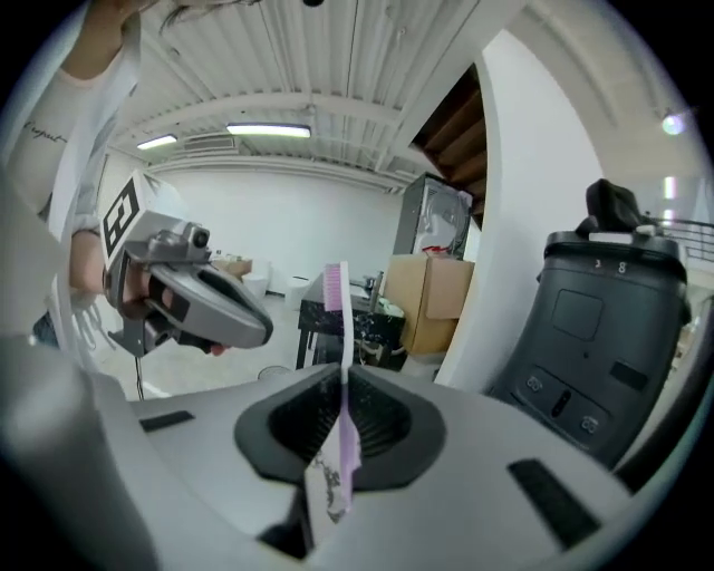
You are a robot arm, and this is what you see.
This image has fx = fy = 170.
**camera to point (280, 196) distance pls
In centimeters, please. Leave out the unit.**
285.0

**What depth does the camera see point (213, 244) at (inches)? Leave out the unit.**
111.6

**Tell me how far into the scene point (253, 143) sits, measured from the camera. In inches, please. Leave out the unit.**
90.5

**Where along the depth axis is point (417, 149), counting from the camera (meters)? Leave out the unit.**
1.749

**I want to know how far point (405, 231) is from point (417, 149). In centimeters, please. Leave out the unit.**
126.4

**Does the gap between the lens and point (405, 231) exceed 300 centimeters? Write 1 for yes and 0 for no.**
0

